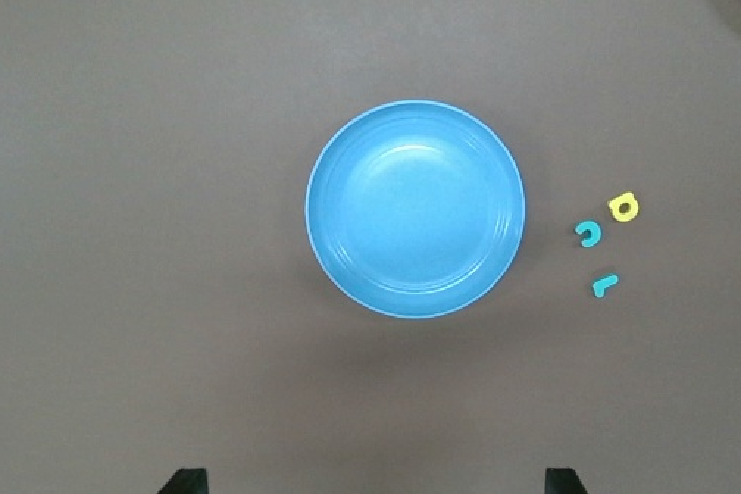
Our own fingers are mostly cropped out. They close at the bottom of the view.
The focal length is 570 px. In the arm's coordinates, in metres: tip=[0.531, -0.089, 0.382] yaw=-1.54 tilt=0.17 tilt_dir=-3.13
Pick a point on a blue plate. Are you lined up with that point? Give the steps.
Blue plate: pixel (416, 209)
Where the gripper would land: (404, 226)
Gap right in the picture ≈ 0.011 m
Gap up in the picture ≈ 0.016 m
Picture right, in the arm's axes = (cos(yaw), sin(yaw)) = (cos(-1.54), sin(-1.54)) = (0.031, -1.000)
Picture up, in the arm's axes = (-sin(yaw), cos(yaw)) = (1.000, 0.031)
Move = gap right × picture right + gap up × picture up = 0.011 × (0.031, -1.000) + 0.016 × (1.000, 0.031) = (0.016, -0.011) m
Goal = tip + move = (0.531, -0.089) + (0.016, -0.011) = (0.547, -0.100) m
Distance to move = √(0.016² + (-0.011)²) = 0.019 m
Lined up (within 0.02 m)? 0.019 < 0.02, so yes
